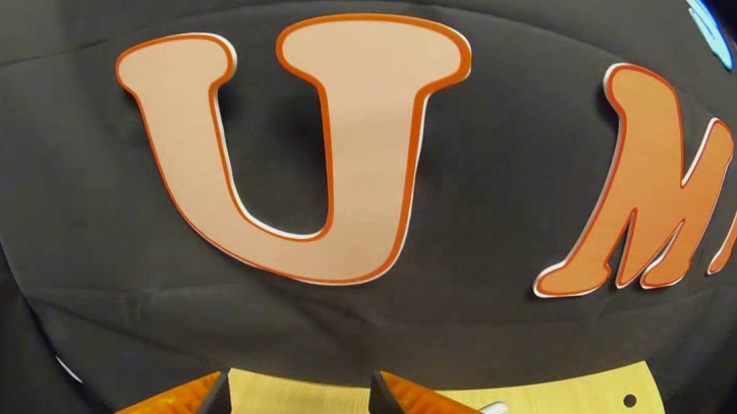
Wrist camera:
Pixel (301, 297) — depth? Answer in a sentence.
It's 37.2 cm away.

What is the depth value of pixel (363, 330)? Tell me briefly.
Around 40.3 cm.

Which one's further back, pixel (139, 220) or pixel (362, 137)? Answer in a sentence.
Pixel (139, 220) is further.

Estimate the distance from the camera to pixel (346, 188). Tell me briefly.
Depth: 27.0 cm.

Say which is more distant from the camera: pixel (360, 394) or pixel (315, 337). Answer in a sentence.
Pixel (360, 394) is the farther one.

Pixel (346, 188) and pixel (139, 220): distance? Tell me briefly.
Best guess: 24.2 cm.

